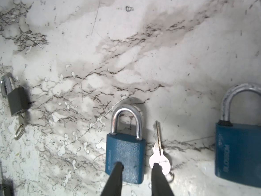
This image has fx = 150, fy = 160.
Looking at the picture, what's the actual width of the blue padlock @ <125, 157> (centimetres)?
Approximately 3.8cm
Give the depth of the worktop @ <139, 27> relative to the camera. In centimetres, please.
Approximately 13.7cm
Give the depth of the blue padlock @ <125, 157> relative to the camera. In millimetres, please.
Approximately 130mm
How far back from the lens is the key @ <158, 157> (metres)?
Approximately 0.131m
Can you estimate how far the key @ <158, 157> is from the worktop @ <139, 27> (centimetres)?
Approximately 11.0cm
